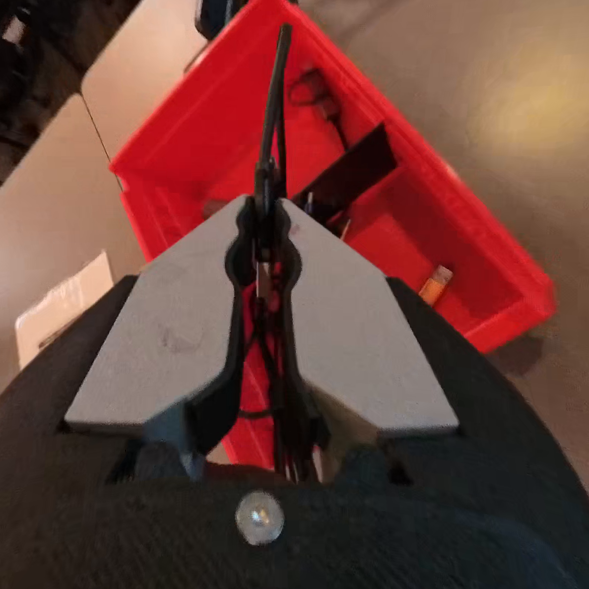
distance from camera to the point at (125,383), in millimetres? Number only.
71
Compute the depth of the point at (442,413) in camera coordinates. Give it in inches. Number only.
2.8
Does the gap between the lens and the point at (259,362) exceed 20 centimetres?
Yes.
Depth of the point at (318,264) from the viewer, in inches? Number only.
3.9
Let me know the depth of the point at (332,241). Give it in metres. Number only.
0.108
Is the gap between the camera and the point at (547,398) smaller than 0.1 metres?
No.
